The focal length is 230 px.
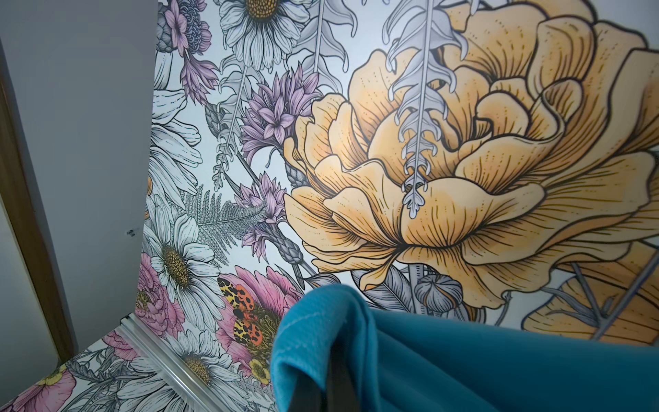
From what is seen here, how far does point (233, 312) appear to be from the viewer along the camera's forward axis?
476mm

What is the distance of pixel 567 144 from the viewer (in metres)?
0.184

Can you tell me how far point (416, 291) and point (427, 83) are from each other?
21.5 centimetres

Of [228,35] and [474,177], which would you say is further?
[228,35]

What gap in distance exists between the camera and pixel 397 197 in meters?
0.258

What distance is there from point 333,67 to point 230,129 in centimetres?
16.9

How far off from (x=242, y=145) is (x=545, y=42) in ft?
1.051

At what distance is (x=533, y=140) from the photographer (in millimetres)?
192

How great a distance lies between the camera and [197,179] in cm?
39.1

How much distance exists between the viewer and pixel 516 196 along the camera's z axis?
210mm

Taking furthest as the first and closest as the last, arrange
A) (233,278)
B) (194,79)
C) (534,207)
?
1. (233,278)
2. (194,79)
3. (534,207)

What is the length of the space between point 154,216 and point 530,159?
60.3 centimetres

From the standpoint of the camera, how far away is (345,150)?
0.265 meters

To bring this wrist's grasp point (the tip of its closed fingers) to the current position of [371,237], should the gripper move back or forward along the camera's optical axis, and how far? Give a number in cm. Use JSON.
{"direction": "forward", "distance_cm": 19.4}

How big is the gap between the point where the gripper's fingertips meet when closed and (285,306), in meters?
0.329

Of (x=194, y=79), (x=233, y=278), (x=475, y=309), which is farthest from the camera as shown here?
(x=233, y=278)

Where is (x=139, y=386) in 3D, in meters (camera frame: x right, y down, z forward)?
(-0.480, 0.411, 0.601)

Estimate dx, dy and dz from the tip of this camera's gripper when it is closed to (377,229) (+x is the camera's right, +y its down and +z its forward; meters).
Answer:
(0.067, -0.036, 0.187)

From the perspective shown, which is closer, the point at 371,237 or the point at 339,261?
the point at 371,237

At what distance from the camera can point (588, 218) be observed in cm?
19.4

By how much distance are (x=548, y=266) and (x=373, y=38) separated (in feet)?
0.854

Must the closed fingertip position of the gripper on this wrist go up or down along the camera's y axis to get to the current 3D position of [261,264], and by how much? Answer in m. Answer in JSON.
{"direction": "down", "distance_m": 0.025}

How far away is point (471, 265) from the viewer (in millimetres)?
248

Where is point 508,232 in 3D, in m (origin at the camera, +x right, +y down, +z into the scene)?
(0.179, 0.013, 0.222)

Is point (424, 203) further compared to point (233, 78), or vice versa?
point (233, 78)

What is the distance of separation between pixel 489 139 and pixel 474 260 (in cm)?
11.5

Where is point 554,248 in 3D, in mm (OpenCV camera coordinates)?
(212, 26, 211)
